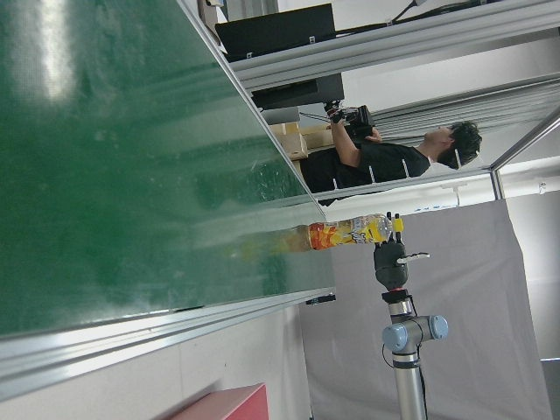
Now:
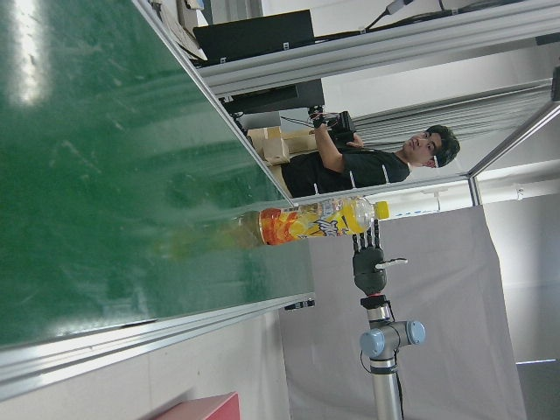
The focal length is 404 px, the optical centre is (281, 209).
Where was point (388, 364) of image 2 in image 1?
[411, 358]
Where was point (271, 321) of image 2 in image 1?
[292, 315]
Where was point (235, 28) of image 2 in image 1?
[257, 23]
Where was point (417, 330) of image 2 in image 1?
[440, 324]
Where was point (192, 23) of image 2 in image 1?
[212, 20]
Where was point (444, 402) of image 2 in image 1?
[467, 397]
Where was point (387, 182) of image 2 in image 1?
[406, 176]
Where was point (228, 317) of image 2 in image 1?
[260, 308]
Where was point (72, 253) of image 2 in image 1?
[128, 241]
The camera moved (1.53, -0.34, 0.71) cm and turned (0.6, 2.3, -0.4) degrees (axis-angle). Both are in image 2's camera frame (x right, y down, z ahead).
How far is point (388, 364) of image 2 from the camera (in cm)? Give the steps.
In image 1: (411, 358)
Lens distortion: small
Corrected for the turn = (411, 358) rotated by (-0.6, -2.3, 0.4) degrees = (393, 362)
Shift in x = 393 - 388 = 5 px, too small to triangulate
Estimated depth ~ 119.7 cm
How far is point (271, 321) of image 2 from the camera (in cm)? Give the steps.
In image 1: (292, 315)
Lens distortion: small
Corrected for the turn = (292, 315) rotated by (-0.6, -2.3, 0.4) degrees = (275, 320)
Shift in x = 275 - 271 = 4 px, too small to triangulate
Estimated depth ~ 159.2 cm
